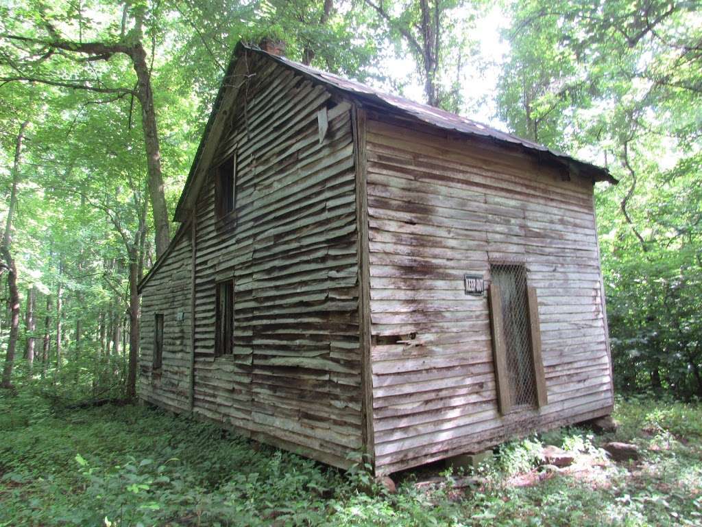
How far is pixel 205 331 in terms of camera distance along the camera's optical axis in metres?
9.54

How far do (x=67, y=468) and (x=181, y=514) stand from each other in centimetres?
415

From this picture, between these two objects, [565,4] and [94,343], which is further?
[94,343]

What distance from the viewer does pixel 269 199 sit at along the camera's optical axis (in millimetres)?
7812

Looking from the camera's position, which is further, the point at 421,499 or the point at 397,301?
the point at 397,301

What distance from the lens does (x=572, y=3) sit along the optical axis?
14508mm

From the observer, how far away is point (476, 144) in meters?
6.94

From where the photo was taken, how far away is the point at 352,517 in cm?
416

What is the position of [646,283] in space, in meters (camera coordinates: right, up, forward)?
(8.02, -0.53, 11.94)

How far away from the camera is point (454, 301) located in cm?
631

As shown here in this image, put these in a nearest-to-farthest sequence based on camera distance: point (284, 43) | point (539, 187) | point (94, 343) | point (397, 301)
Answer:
point (397, 301)
point (539, 187)
point (284, 43)
point (94, 343)

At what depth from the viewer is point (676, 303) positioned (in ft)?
37.1

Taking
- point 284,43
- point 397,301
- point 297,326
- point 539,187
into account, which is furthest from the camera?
point 284,43

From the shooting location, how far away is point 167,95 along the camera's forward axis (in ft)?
54.8

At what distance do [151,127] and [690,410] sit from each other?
15562 millimetres

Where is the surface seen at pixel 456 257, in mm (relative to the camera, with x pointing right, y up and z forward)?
(1548, 86, 6465)

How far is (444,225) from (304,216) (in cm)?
214

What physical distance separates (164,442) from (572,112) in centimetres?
1898

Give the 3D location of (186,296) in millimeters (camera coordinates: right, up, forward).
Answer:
(-4013, -809, 10695)

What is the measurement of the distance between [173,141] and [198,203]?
36.8 ft

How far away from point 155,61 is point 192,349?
15.0 m

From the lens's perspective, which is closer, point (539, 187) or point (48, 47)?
point (539, 187)

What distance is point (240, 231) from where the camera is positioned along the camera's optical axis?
28.2ft
